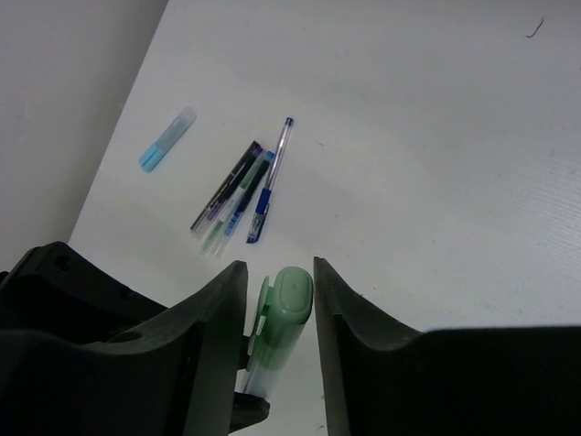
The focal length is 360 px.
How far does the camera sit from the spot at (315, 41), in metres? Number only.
0.408
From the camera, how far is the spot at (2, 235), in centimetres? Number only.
60.6
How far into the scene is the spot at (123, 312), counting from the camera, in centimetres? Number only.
17.5
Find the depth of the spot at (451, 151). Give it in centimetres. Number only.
31.0
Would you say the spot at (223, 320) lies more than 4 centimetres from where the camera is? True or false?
true
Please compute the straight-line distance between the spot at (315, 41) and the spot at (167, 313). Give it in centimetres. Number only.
39.3
